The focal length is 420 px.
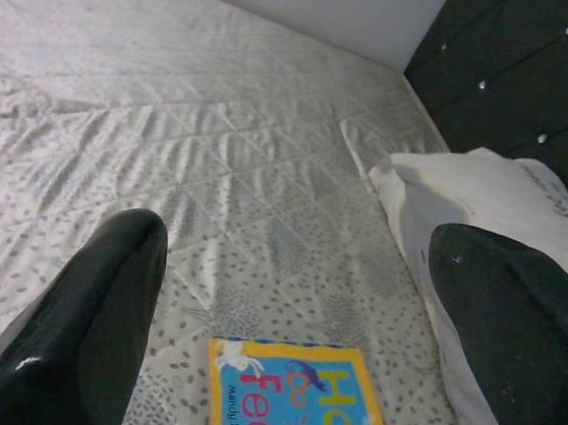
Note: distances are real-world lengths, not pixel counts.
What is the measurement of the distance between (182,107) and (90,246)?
71.3 cm

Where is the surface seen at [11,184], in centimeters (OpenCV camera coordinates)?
(-32.3, -3.3, 47.7)

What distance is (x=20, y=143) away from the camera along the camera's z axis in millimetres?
529

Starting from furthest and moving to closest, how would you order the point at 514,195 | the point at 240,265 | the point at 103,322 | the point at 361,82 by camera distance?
1. the point at 361,82
2. the point at 514,195
3. the point at 240,265
4. the point at 103,322

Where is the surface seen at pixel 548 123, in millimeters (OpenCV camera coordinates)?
(541, -183, 849)

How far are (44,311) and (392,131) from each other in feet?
3.513

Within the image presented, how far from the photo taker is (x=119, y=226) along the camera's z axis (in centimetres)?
8.7

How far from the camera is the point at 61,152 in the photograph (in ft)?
1.789

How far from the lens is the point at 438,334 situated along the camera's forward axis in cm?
54.9

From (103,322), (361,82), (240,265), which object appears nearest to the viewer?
(103,322)

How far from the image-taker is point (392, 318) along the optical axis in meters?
0.581

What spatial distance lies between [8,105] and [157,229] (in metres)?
0.620

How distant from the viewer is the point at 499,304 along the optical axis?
0.076 m

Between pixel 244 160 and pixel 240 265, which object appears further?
pixel 244 160

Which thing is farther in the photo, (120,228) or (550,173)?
(550,173)

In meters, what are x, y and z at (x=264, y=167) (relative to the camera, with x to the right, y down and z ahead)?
(-0.035, -0.079, 0.713)

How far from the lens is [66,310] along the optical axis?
61 millimetres

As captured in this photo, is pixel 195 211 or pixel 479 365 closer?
pixel 479 365

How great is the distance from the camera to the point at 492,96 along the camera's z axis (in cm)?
101.5

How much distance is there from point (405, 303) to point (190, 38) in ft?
2.567

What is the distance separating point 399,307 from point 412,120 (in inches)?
28.25

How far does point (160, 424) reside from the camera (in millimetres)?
360

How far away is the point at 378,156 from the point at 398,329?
46.6 centimetres
